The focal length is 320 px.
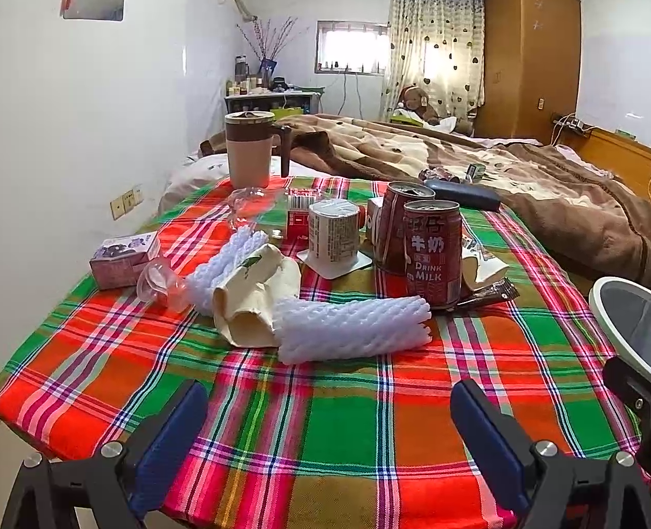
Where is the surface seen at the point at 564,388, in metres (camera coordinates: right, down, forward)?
(0.186, 0.092, 0.182)

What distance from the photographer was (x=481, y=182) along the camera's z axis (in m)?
0.929

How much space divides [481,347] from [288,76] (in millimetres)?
2909

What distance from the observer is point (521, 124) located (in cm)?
178.6

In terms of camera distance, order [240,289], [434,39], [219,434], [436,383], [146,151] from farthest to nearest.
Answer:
[434,39] → [146,151] → [240,289] → [436,383] → [219,434]

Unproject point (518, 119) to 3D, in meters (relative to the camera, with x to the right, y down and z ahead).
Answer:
(1.330, -1.052, 1.774)

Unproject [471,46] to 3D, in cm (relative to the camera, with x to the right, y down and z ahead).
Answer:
(124.4, -194.1, 209.5)

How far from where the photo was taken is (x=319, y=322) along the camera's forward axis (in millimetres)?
197

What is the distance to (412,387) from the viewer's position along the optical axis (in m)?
0.192

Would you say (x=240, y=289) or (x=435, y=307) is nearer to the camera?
(x=240, y=289)

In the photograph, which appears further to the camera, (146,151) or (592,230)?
(146,151)

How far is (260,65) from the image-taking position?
2.411 meters

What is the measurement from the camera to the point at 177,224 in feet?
1.358

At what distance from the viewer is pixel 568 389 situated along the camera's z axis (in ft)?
0.594

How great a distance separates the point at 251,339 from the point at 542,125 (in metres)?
2.461

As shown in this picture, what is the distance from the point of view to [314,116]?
175.6 centimetres

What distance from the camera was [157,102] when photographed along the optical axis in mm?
1395

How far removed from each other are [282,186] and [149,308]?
0.367 metres

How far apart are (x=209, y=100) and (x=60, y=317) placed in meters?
2.226

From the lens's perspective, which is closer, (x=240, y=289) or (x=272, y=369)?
(x=272, y=369)

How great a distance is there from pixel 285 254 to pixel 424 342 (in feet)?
0.602

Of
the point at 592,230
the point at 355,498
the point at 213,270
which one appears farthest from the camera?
the point at 592,230

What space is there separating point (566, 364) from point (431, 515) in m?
0.181
